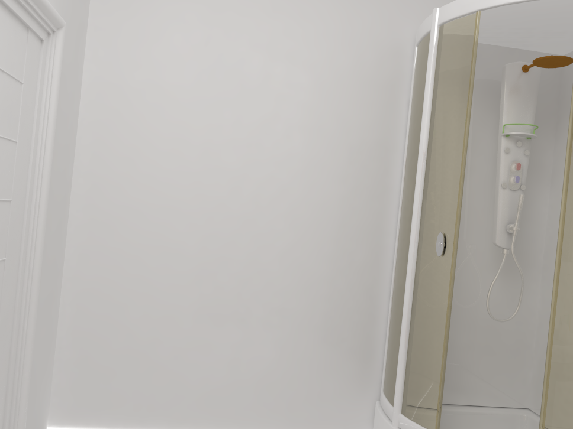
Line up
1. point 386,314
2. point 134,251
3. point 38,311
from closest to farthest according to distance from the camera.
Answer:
point 38,311 < point 134,251 < point 386,314

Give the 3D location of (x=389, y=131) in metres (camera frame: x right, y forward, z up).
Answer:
(0.56, 2.83, 0.45)

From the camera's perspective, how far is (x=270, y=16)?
274 cm

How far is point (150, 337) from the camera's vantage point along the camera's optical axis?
8.77 ft

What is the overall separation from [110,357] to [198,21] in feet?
5.82

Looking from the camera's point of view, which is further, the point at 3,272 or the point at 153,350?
the point at 153,350

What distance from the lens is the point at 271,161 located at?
275 cm

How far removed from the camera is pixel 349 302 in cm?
281

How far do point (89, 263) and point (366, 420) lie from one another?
1.67 metres

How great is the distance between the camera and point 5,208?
5.99ft

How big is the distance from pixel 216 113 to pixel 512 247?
165 cm

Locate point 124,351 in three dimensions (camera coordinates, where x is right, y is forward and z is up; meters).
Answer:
(-0.82, 2.66, -0.70)

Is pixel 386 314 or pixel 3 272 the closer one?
pixel 3 272

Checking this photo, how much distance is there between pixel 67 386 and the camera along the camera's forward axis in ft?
8.61

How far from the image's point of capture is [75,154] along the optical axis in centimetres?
262

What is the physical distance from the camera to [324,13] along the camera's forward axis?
9.11 ft

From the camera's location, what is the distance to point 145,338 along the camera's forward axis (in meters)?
2.67

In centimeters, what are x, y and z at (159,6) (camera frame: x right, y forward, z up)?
(-64, 267, 106)

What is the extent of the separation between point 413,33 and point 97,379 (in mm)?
2453

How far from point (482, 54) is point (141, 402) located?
8.49 feet

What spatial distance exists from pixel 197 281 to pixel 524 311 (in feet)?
5.91

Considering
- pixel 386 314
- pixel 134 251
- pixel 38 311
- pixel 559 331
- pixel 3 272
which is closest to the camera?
pixel 3 272

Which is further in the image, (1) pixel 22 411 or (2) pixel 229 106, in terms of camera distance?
(2) pixel 229 106
